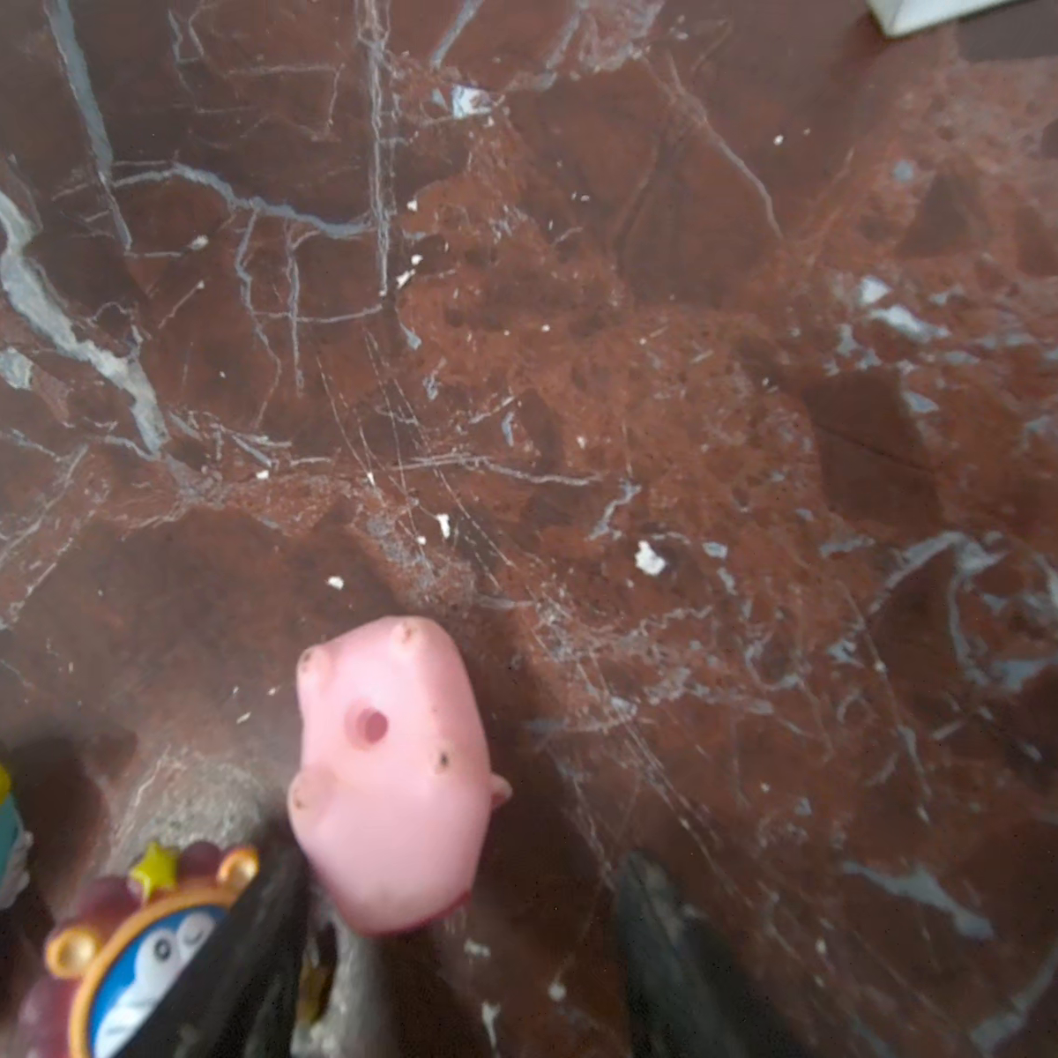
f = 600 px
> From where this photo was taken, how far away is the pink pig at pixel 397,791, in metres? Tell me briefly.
The pink pig at pixel 397,791 has a depth from the camera of 0.089 metres.
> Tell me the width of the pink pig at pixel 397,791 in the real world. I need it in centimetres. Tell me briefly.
Measured across, the pink pig at pixel 397,791 comes to 3.2 centimetres.
